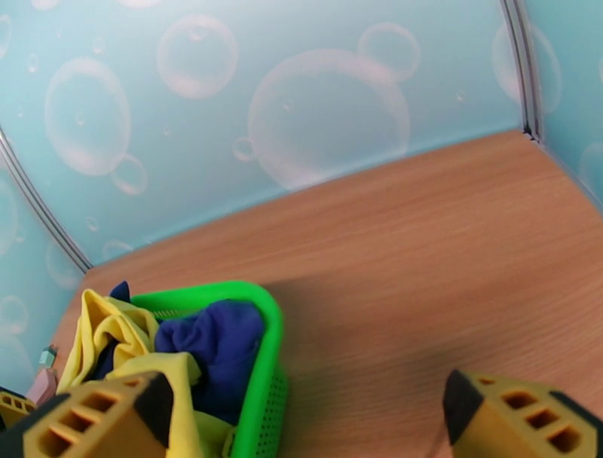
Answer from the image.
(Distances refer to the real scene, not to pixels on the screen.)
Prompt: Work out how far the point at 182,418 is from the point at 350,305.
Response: around 21.8 cm

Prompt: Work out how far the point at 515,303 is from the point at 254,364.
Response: around 23.2 cm

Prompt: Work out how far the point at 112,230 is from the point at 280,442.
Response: around 70.3 cm

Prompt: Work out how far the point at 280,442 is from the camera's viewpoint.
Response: around 23.5 cm

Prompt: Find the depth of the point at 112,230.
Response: around 70.2 cm

